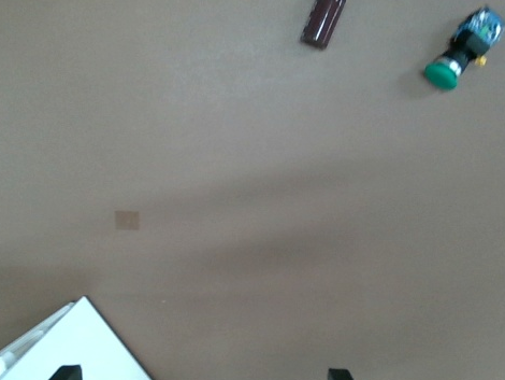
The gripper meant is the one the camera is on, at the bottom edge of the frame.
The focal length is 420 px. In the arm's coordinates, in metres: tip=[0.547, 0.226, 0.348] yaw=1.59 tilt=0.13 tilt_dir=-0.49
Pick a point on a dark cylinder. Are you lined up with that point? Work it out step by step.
Dark cylinder: pixel (330, 2)
Spot straight below the gripper: (241, 209)
Offset right in the image ≈ 0.094 m
Offset up in the image ≈ 0.219 m
Image right, in the arm's axes = (cos(yaw), sin(yaw)) = (cos(1.59), sin(1.59)) = (-0.019, 1.000)
Image up, in the arm's axes = (-sin(yaw), cos(yaw)) = (-1.000, -0.019)
Move = offset right × image right + offset up × image up = 0.094 × (-0.019, 1.000) + 0.219 × (-1.000, -0.019) = (-0.221, 0.090) m
Goal = tip + move = (0.547, 0.226) + (-0.221, 0.090) = (0.326, 0.316) m
Length of the move = √((-0.221)² + 0.090²) = 0.239 m
Lined up (within 0.02 m)? 0.239 ≥ 0.02, so no
